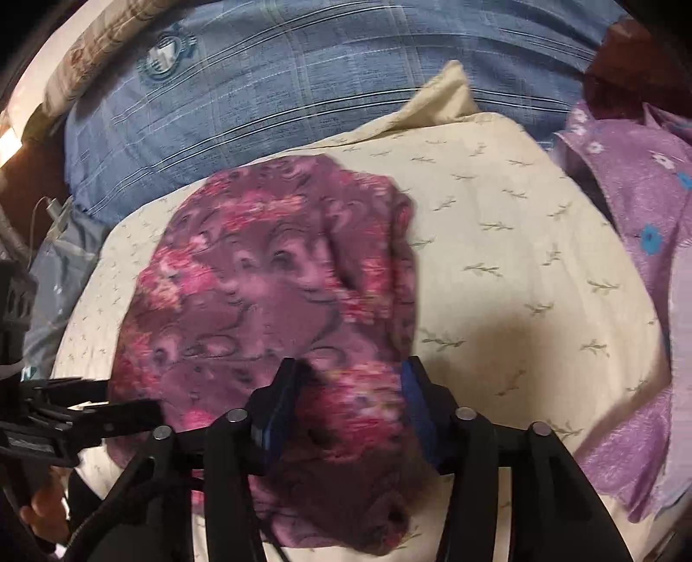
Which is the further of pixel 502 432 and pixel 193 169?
pixel 193 169

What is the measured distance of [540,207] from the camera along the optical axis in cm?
18.9

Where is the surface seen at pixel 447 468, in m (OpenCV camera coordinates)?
(0.031, 0.054, 0.064)

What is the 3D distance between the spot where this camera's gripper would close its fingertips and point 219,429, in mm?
74

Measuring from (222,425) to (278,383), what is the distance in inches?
1.15

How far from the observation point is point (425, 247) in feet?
0.70

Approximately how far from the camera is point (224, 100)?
36.1 centimetres

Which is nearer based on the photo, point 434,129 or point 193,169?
point 434,129

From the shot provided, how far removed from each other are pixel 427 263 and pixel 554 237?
0.12 meters

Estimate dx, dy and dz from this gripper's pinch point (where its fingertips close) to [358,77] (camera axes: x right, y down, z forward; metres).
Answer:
(0.019, -0.379, 0.195)

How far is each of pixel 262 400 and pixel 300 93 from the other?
1.506ft

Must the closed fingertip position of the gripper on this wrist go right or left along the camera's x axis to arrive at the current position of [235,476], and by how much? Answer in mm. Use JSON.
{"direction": "left", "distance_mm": 29}

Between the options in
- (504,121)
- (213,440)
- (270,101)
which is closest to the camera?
(213,440)

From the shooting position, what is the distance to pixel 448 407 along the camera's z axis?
79 mm

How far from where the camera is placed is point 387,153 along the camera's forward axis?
29.6 cm

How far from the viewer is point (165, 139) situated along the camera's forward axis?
410 mm

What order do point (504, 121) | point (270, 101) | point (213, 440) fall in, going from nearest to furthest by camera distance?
point (213, 440)
point (504, 121)
point (270, 101)

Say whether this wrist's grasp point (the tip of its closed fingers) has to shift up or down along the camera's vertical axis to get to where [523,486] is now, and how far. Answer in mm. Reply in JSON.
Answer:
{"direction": "down", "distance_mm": 21}

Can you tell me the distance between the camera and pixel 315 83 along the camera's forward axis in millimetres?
339

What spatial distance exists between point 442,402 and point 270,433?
2.27 inches

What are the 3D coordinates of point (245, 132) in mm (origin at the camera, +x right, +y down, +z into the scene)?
(-186, -294, 403)

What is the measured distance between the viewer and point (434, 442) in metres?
0.07

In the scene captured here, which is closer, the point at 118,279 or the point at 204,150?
the point at 118,279

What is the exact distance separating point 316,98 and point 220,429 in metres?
0.46

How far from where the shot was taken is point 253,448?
0.07 meters

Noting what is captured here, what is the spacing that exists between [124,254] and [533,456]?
544 mm

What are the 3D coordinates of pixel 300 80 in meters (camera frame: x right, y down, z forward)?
(-0.075, -0.352, 0.337)
